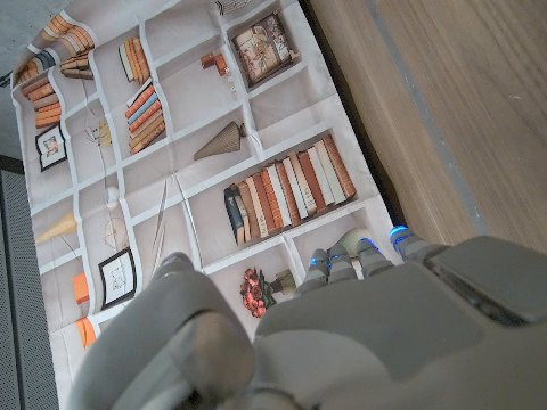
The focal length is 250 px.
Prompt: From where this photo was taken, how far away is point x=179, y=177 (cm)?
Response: Roughly 59.3 centimeters from the viewpoint.

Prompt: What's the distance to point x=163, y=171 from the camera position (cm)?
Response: 61.1 centimeters or so.

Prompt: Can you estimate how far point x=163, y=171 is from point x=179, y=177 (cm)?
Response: About 5.0 centimeters, straight-line.

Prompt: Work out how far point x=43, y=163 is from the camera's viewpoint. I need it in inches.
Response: Around 28.0 inches.

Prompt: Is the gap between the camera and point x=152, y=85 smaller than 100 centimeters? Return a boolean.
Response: true

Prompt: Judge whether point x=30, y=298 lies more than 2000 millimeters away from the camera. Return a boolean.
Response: false

